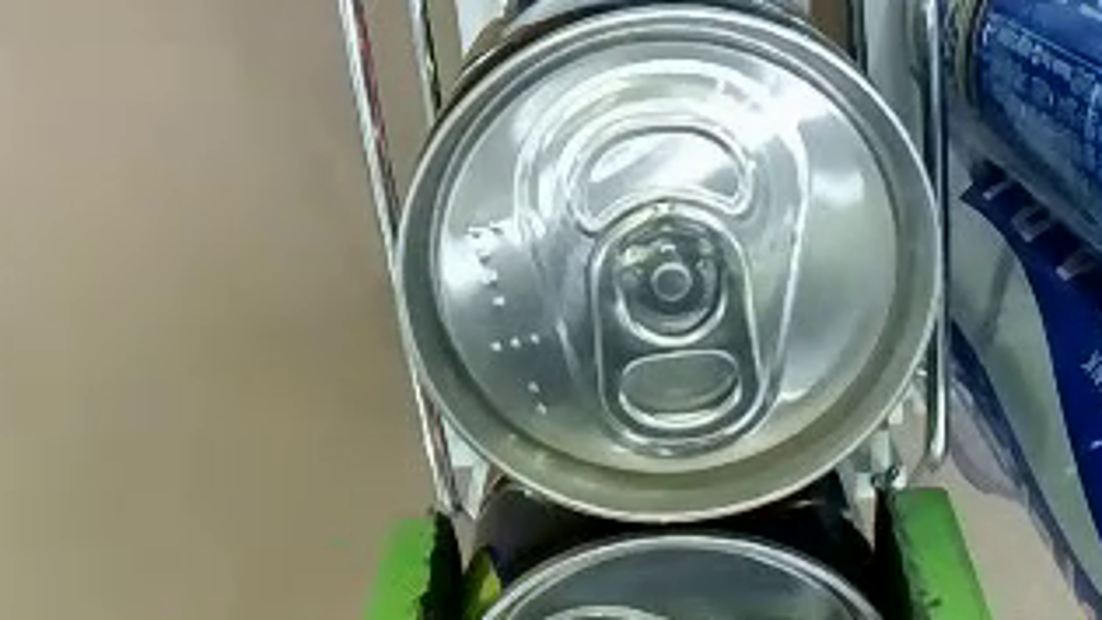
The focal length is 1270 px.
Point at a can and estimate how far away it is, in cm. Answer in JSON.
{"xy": [669, 243], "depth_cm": 11.9}
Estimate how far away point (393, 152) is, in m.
0.247
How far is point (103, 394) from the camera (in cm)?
26.5
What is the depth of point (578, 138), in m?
0.118
